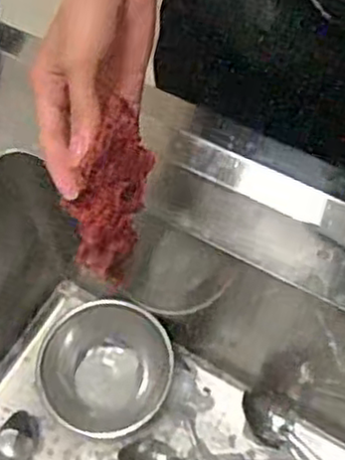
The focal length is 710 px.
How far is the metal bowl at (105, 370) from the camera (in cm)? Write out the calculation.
Edge pixels: (105, 299), (105, 441)
Real size ≈ 14.5 cm
Size in the image = 441 - 299 = 142 px
Depth = focal length × real size / size in the image = 710 × 14.5 / 142 = 72.5 cm
